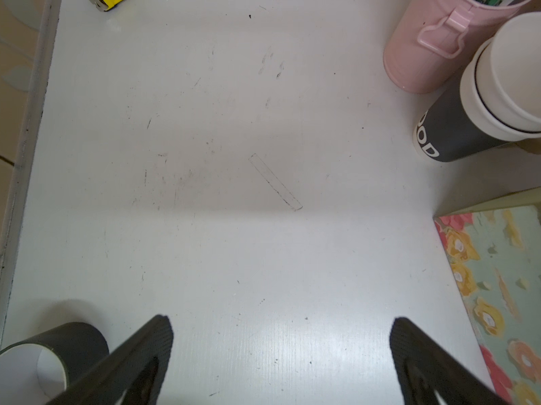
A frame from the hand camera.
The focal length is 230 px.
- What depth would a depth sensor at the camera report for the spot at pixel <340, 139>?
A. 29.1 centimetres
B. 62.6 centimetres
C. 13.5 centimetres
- A.
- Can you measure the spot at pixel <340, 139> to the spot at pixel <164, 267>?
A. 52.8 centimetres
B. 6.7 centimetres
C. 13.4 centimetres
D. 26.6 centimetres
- D.
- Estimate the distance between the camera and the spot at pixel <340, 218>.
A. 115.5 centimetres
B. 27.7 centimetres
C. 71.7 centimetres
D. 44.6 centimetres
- B.
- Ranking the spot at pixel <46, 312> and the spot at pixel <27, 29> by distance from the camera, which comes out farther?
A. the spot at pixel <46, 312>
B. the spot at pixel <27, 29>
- B.
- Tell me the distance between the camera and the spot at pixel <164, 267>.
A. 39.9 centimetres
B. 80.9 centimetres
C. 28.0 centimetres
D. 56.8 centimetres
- C.
